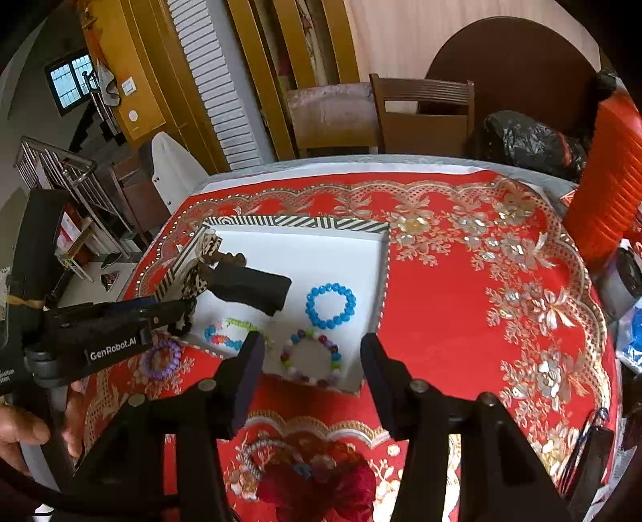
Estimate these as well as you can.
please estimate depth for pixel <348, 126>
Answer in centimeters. Roughly 82.9 centimetres
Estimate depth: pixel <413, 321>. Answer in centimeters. Roughly 26.7 centimetres
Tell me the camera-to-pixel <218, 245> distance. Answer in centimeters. Roughly 41.5 centimetres
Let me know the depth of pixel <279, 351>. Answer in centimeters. Roughly 27.5 centimetres
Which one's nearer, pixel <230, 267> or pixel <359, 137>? Pixel <230, 267>
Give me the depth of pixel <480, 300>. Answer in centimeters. Roughly 25.9 centimetres
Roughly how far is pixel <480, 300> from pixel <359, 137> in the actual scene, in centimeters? Roughly 82.6 centimetres
